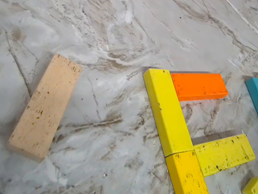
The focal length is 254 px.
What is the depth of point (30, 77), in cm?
23.2
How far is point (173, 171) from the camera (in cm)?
24.5
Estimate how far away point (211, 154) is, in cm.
27.0
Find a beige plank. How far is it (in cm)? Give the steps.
Pixel: (45, 106)
Edge pixels: (24, 154), (70, 60)
Size in the image = √((70 − 24)² + (154 − 60)²) = 105 px
True size ≈ 8.7 cm
Distance = focal length × true size ÷ size in the image = 254 × 8.7 ÷ 105 = 21.0 cm
